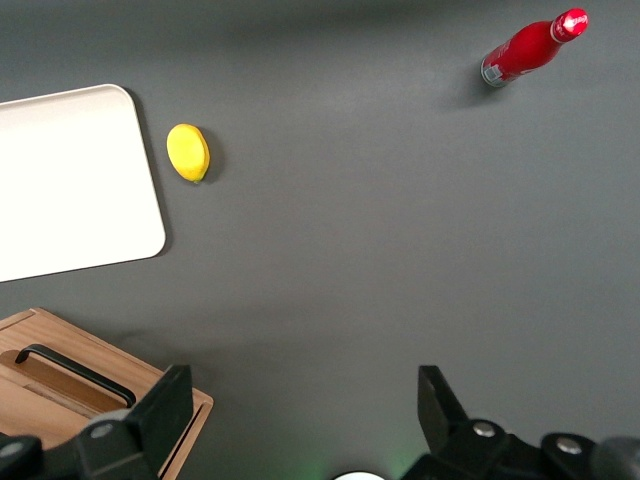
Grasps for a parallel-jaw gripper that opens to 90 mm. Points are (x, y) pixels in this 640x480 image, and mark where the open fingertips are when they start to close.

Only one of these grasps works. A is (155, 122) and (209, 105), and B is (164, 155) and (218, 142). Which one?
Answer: B

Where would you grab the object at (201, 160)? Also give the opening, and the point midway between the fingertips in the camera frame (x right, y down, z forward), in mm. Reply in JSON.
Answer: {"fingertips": [[166, 160], [219, 146]], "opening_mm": 86, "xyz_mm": [-201, -133, 587]}

